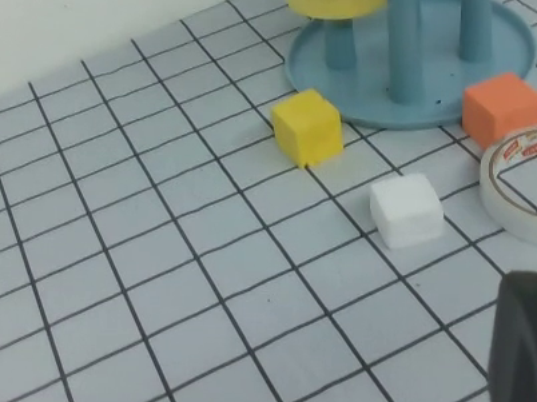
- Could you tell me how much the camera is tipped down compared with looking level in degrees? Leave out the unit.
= 43
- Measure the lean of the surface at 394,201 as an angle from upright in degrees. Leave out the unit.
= 87
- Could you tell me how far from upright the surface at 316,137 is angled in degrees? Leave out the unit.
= 4
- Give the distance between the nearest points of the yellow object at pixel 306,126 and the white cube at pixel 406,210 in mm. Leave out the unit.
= 67
